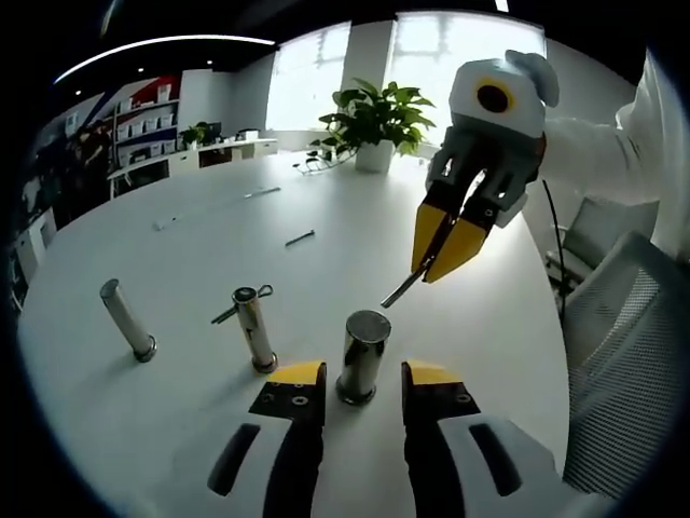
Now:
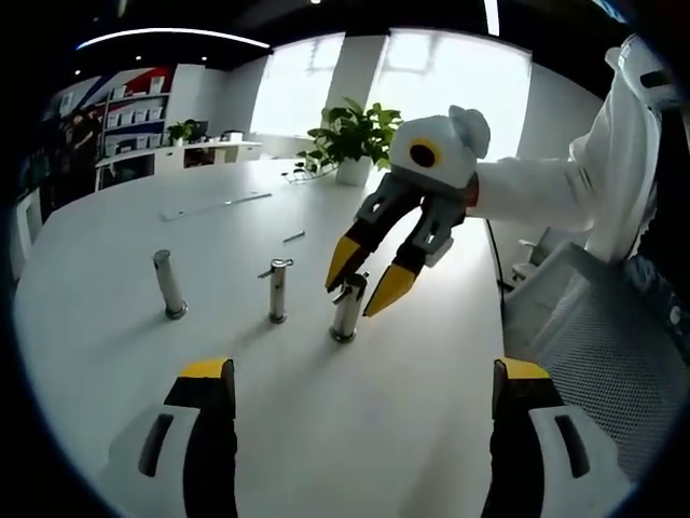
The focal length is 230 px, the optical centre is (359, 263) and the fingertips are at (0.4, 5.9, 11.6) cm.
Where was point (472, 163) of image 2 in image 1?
[542, 113]
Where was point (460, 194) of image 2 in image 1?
[532, 147]
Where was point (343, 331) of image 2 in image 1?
[357, 390]
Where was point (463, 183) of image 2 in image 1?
[538, 132]
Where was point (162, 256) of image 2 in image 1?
[109, 289]
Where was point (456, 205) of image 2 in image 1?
[528, 159]
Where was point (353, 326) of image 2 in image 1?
[371, 382]
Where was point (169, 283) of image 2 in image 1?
[126, 321]
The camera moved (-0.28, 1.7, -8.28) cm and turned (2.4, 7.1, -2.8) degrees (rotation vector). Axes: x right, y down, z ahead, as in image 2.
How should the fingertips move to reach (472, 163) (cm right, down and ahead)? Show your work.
Match in image 1: (542, 113)
Lens distortion: too large to triangulate
Depth ≈ 16.8 cm
Right of the camera ≈ 9.8 cm
Down from the camera ≈ -8.7 cm
Offset = (right, down, depth) - fingertips = (9.8, -8.7, 16.8) - (0.4, 5.9, 11.6) = (9.4, -14.6, 5.2) cm
Between the fingers? no
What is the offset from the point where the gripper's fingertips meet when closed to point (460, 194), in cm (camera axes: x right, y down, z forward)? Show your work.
Match in image 1: (532, 147)
Lens distortion: too large to triangulate
Depth ≈ 18.8 cm
Right of the camera ≈ 9.2 cm
Down from the camera ≈ -6.3 cm
Offset = (right, down, depth) - fingertips = (9.2, -6.3, 18.8) - (0.4, 5.9, 11.6) = (8.8, -12.2, 7.2) cm
Between the fingers? no
